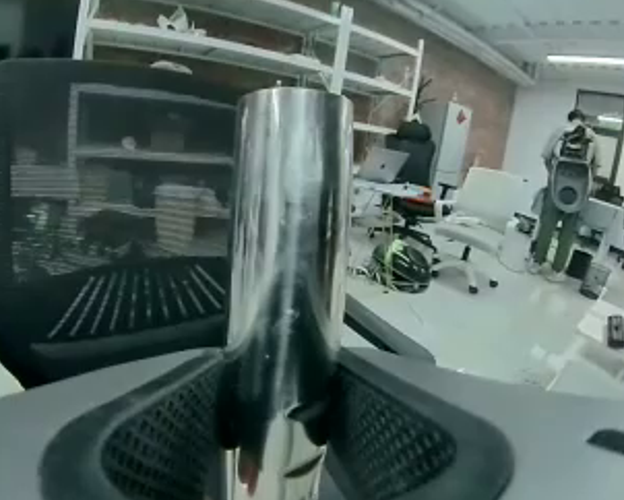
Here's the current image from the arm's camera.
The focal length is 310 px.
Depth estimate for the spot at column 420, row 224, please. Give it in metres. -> Roughly 3.171m from the viewpoint.
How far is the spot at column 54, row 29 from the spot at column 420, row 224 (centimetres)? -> I get 357.9cm.
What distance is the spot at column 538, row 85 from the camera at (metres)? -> About 5.035m.
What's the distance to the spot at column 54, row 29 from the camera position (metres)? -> I'd say 1.389m.
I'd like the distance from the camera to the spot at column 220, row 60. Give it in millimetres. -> About 2459mm.
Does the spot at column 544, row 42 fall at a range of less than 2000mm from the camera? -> Nope.
